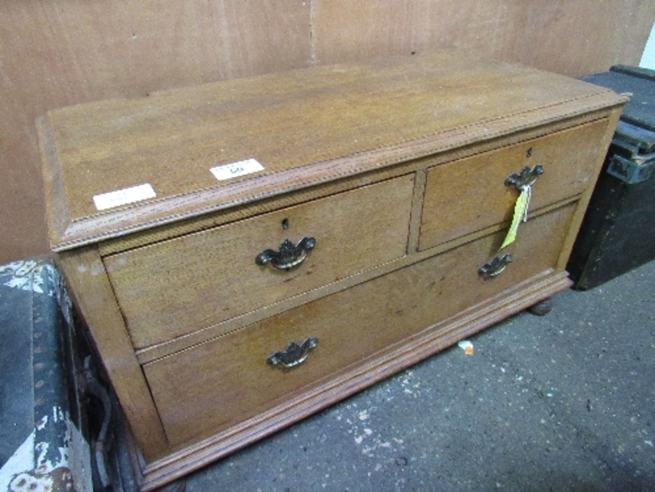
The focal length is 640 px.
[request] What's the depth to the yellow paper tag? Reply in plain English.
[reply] I'd estimate 116.6 centimeters.
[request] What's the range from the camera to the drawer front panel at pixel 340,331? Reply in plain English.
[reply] 113.5 centimeters, roughly.
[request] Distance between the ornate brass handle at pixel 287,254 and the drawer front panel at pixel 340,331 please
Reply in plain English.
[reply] Estimated: 24.6 centimeters.
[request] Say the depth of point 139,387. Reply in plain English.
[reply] Somewhere near 95.6 centimeters.
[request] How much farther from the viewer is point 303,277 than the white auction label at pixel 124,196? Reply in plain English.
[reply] Roughly 15.8 centimeters.
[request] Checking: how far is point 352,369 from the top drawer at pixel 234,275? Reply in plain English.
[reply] Somewhere around 38.4 centimeters.
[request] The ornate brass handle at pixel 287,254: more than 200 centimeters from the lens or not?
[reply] No.
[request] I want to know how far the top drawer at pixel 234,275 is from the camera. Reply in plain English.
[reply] Roughly 93.6 centimeters from the viewpoint.
